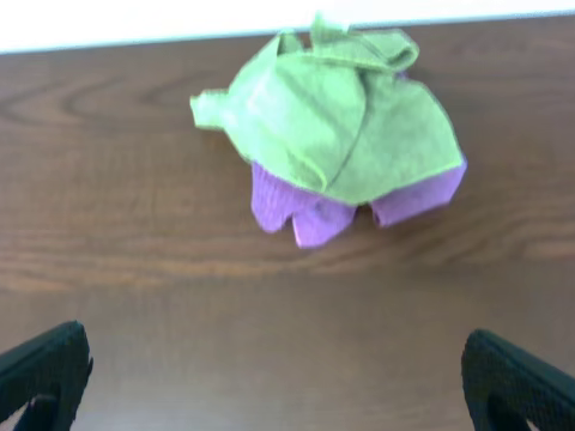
the point at 121,132 camera range: 477mm
camera depth of the point at 246,399: 357mm
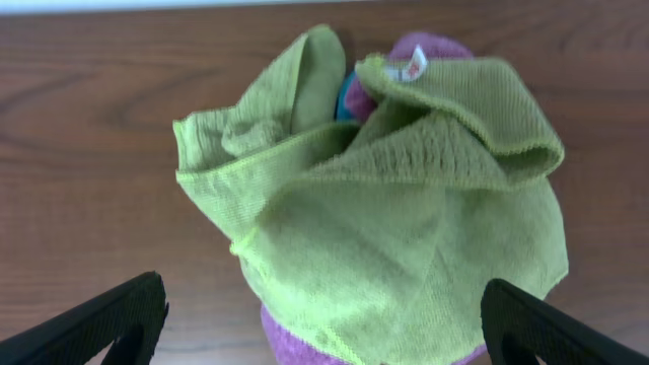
the point at 27,45 camera range: 305mm
camera depth of the point at 407,253: 173mm
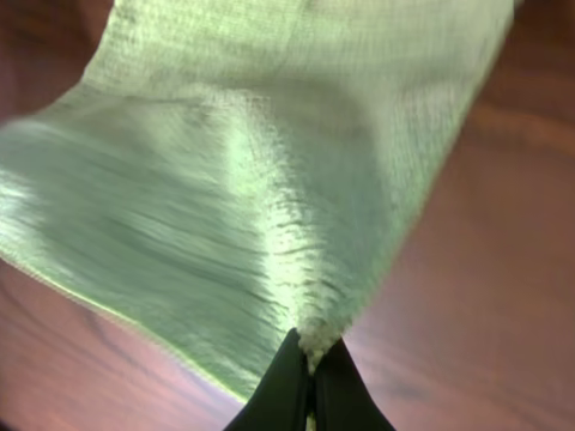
the point at 415,265 camera range: 261mm
camera depth of the point at 241,82: 277mm
